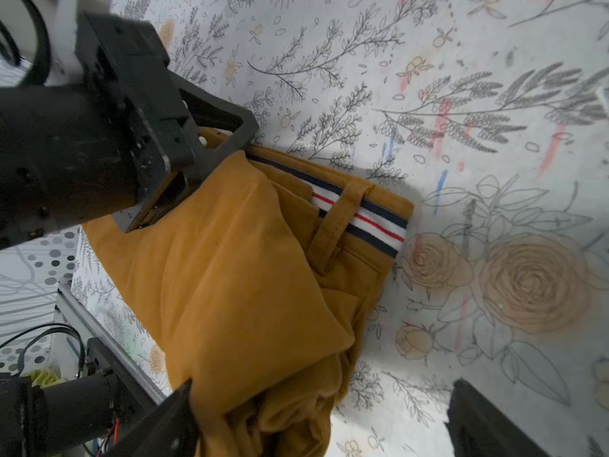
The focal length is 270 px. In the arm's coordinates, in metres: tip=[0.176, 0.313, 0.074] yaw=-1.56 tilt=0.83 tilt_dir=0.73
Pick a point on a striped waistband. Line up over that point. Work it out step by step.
Striped waistband: pixel (359, 212)
Spot straight below the gripper: (392, 355)
Offset right in the image ≈ -0.010 m
Offset up in the image ≈ 0.071 m
Image right, in the arm's axes = (cos(yaw), sin(yaw)) = (cos(-1.56), sin(-1.56)) = (0.011, -1.000)
Image up, in the arm's axes = (-sin(yaw), cos(yaw)) = (1.000, 0.011)
Move = offset right * image right + offset up * image up = -0.010 * (0.011, -1.000) + 0.071 * (1.000, 0.011) = (0.071, 0.011) m
New position = tip + move = (0.176, 0.313) + (0.071, 0.011) = (0.247, 0.324) m
Distance to move = sqrt(0.071^2 + 0.011^2) = 0.072 m
Already lined up (within 0.02 m)? 0.072 >= 0.02, so no
